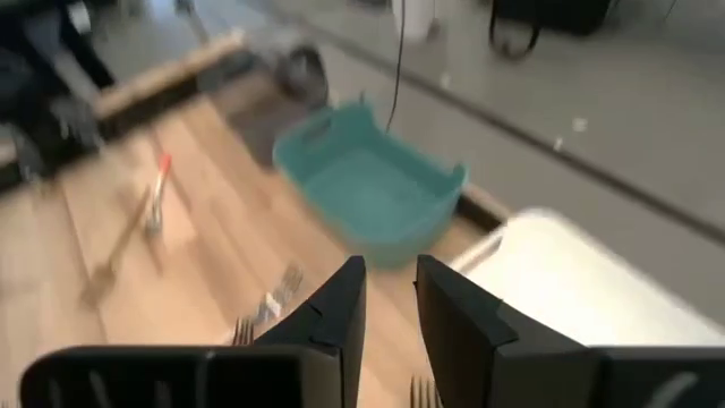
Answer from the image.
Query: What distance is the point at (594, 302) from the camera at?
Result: Around 0.283 m.
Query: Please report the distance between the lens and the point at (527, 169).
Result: Around 1.562 m.
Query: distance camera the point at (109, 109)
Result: Around 0.676 m.
